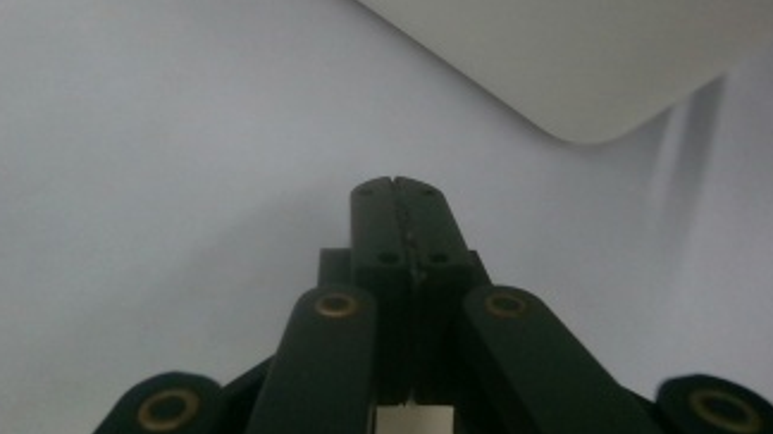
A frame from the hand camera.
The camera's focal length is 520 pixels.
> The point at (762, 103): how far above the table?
0.0 cm
